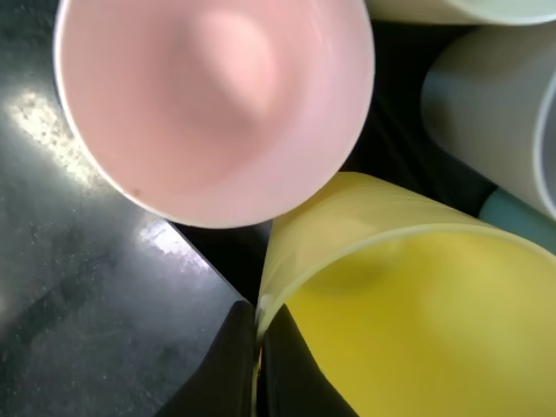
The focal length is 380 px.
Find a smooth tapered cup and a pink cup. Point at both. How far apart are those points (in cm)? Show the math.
Smooth tapered cup: pixel (520, 93), depth: about 11.1 cm
Pink cup: pixel (216, 87), depth: about 14.6 cm
Gap across the image: about 9.3 cm
Depth gap = 14.6 - 11.1 = 3.5 cm
Total distance = sqrt(gap across the image^2 + depth gap^2) = sqrt(9.3^2 + 3.5^2) = 9.9 cm
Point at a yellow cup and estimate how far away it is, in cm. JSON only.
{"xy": [446, 315], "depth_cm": 13.0}
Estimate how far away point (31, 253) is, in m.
0.195
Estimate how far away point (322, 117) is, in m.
0.107
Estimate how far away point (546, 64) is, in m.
0.103
